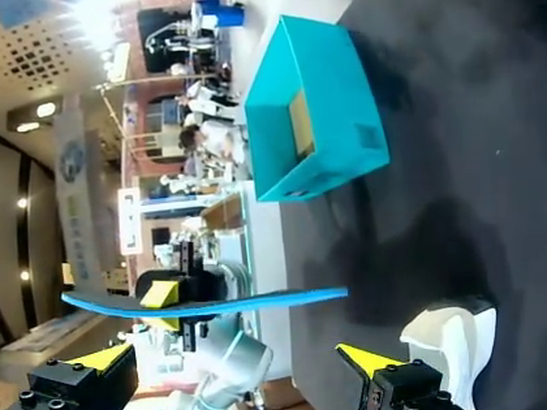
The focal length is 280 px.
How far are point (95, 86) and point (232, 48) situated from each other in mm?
3226

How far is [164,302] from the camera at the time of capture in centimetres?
21.9

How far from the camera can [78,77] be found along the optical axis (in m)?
4.651

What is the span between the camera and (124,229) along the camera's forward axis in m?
5.882

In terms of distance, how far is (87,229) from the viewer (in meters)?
5.439

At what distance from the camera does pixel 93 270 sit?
5503mm

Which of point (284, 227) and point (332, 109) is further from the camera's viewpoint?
point (284, 227)

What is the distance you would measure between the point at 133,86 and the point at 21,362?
6356mm

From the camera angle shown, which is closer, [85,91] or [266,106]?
[266,106]

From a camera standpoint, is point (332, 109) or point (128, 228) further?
point (128, 228)

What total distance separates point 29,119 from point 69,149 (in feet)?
4.686

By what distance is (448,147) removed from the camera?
30.7cm

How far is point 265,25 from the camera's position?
122.35 inches

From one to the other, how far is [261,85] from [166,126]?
6.240 meters

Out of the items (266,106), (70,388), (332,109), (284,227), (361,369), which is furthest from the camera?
(284,227)

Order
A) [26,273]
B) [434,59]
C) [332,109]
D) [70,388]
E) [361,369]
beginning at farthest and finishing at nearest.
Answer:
[26,273] → [332,109] → [434,59] → [361,369] → [70,388]

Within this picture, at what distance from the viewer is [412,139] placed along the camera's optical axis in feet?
1.223

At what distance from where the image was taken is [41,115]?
4.509 metres

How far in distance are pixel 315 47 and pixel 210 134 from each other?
225.2 centimetres

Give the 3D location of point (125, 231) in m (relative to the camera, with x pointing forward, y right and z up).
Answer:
(5.888, -3.530, -0.540)

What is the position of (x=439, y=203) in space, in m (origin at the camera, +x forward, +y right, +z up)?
(0.331, 0.230, 0.011)

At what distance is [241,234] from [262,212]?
0.561 feet

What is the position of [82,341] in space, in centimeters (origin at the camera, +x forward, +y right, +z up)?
(415.6, -394.8, -274.6)
